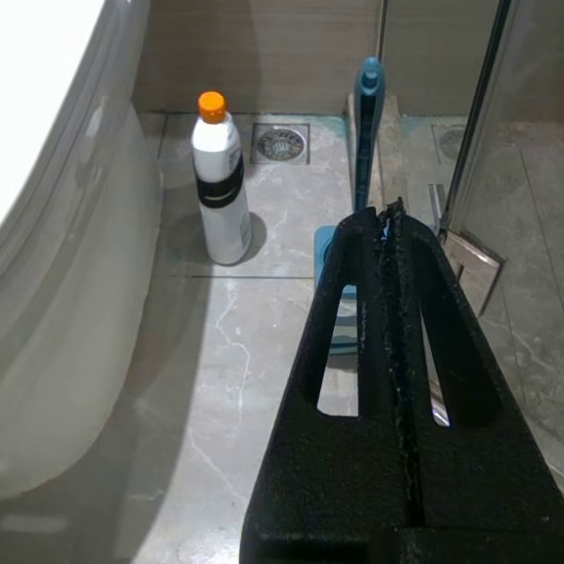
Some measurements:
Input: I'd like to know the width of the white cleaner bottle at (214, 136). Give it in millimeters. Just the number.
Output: 56
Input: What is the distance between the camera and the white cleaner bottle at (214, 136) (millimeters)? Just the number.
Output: 721
